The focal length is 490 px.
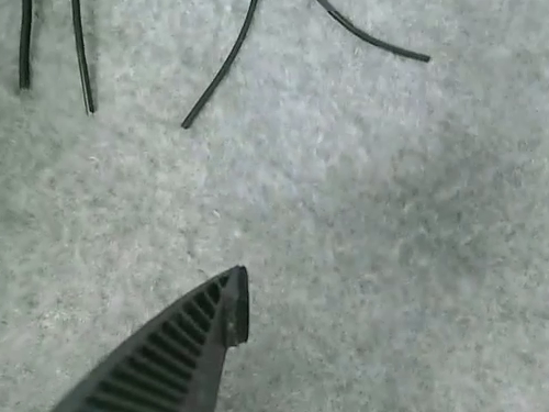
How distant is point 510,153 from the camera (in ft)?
0.891

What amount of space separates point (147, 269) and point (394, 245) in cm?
13.2

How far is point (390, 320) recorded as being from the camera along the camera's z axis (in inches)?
10.53

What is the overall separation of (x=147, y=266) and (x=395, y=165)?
0.466 ft

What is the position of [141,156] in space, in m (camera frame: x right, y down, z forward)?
(-0.068, -0.025, 0.257)

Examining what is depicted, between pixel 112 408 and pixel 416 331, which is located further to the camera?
pixel 416 331

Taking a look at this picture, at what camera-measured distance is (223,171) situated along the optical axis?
0.260 metres

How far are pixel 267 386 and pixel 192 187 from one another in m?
0.112

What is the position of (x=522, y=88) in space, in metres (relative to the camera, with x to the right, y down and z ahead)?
(0.138, -0.066, 0.272)

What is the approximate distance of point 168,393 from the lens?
0.089 m

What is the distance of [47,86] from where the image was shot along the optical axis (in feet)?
0.829

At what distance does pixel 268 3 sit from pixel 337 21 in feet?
0.123

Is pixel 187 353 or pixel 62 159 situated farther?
pixel 62 159

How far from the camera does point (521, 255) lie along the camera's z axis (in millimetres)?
272

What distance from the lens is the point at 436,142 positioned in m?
0.269

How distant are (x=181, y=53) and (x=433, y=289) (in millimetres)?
184

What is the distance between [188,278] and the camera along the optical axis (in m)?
0.259

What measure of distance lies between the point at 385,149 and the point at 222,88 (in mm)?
93

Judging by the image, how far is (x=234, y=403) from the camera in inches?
10.26

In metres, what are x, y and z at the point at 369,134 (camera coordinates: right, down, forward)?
(0.051, -0.039, 0.266)
